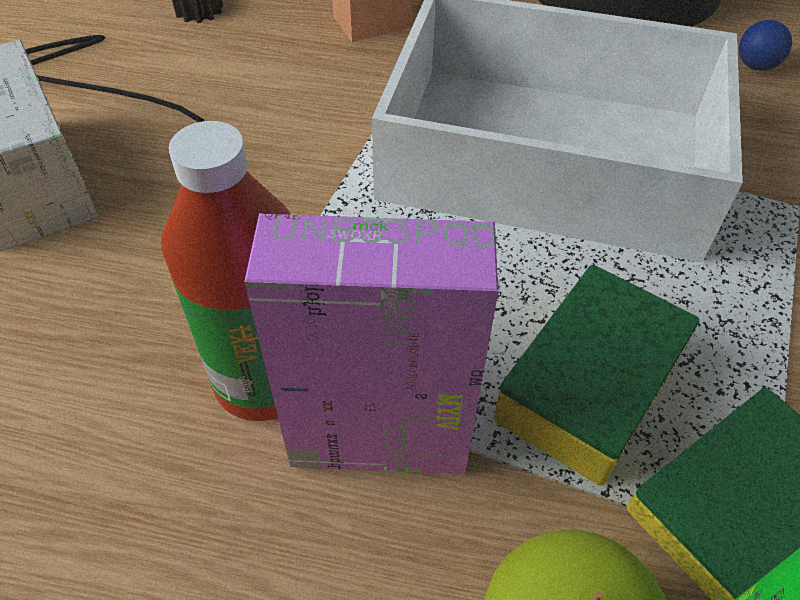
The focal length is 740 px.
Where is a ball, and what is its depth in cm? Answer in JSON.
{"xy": [765, 45], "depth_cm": 61.2}
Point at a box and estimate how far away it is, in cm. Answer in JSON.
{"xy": [374, 336], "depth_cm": 30.6}
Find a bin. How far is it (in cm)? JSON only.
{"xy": [565, 102], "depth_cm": 60.4}
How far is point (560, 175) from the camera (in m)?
0.476
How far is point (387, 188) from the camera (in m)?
0.525
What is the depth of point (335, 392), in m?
0.343
